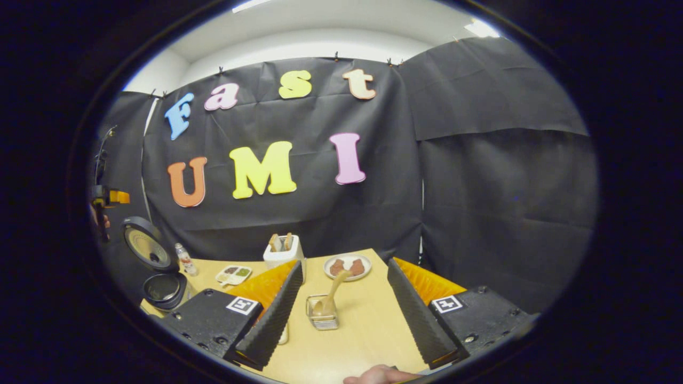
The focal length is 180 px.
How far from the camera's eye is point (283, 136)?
0.844 meters

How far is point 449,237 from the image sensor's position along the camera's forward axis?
2.598ft

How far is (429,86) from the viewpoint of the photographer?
2.450ft

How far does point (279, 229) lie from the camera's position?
0.846m

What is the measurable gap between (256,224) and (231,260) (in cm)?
31.7

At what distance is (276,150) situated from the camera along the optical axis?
0.842 m

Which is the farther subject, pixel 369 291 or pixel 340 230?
pixel 340 230

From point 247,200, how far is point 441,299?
3.048 ft

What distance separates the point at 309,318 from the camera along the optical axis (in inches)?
12.64

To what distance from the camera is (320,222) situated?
2.965 feet

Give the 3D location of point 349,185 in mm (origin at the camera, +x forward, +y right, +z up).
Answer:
(926, 41, 63)

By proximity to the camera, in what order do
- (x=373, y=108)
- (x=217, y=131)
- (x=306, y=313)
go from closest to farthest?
(x=306, y=313) → (x=217, y=131) → (x=373, y=108)

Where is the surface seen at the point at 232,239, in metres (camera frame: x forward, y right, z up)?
(0.778, -0.603, -0.272)

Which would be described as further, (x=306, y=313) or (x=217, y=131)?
(x=217, y=131)

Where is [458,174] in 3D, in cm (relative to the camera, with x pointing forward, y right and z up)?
(72.3, 58.7, 12.3)

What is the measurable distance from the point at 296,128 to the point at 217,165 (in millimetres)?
499

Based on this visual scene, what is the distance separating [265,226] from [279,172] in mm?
332

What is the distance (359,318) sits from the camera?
370 millimetres

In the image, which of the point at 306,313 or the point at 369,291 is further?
the point at 369,291

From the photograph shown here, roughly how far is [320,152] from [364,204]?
0.403 meters

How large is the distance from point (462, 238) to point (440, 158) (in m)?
0.508

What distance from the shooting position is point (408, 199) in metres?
0.984

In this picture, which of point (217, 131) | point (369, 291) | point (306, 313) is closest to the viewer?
point (306, 313)
